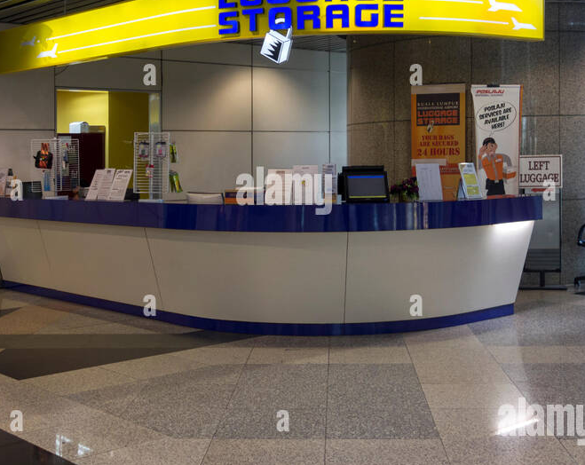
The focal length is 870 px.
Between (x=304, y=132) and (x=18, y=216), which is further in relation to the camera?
(x=304, y=132)

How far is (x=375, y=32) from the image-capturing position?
23.6 ft

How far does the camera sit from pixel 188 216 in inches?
282

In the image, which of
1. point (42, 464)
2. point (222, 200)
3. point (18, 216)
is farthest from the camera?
point (18, 216)

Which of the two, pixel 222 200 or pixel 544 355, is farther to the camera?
pixel 222 200

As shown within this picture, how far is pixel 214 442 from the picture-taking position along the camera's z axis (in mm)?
4364

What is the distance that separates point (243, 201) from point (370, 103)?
3411mm

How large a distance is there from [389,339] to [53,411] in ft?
9.65

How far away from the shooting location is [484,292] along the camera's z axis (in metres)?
7.67

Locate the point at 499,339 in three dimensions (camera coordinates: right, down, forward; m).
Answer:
(1.64, 0.85, 6.91)

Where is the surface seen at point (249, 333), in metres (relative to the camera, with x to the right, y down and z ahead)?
(-0.35, 0.83, 7.19)

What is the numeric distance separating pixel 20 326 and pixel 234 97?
5.46 m

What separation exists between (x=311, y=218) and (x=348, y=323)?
98 cm

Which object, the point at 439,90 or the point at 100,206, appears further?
the point at 439,90

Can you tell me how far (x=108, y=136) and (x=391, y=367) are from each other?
8807mm

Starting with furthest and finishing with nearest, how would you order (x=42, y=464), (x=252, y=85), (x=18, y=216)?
(x=252, y=85) > (x=18, y=216) > (x=42, y=464)

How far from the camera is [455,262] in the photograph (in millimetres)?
7311

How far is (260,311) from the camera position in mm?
7115

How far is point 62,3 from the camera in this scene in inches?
370

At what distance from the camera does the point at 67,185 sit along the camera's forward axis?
32.0ft

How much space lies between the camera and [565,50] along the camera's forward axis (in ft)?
31.3

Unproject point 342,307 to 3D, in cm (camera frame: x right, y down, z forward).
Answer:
(40, 61, 706)

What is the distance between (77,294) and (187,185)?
3.40 m
